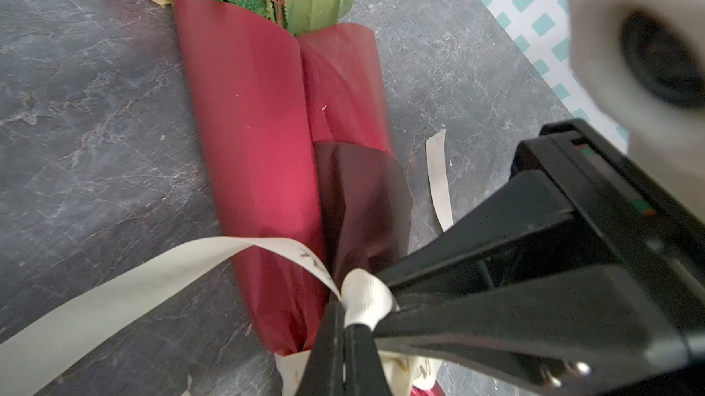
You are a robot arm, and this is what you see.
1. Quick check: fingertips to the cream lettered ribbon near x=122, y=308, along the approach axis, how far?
Approx. 2.9 cm.
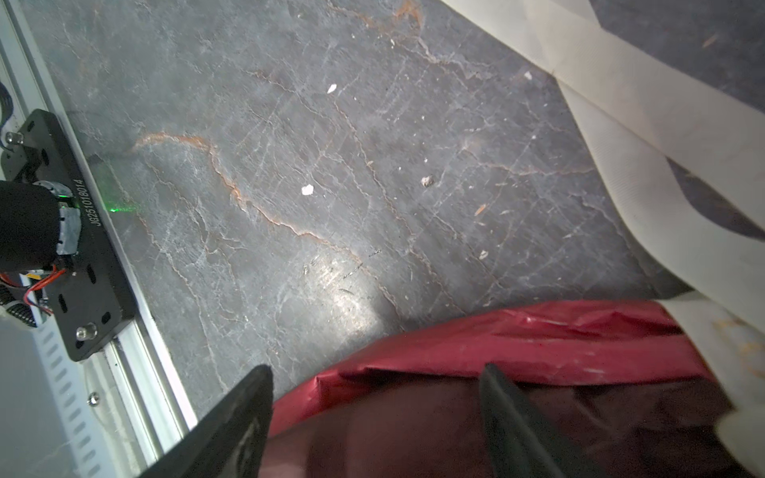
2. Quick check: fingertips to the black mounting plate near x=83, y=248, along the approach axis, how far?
Approx. 11.8 cm.
